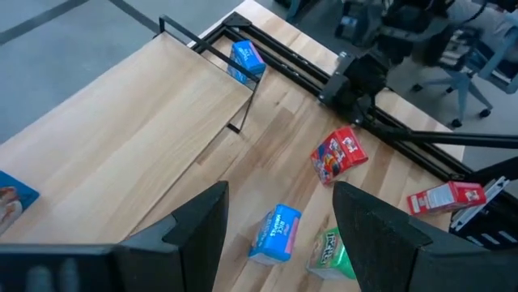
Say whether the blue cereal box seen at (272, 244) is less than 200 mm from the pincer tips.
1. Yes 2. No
2
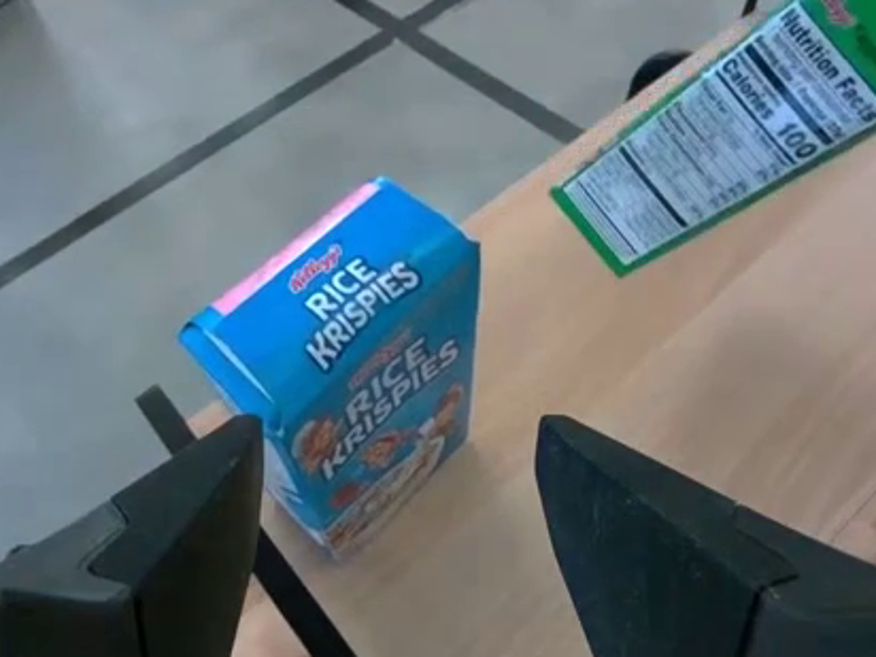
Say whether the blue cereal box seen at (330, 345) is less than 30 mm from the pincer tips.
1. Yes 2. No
2
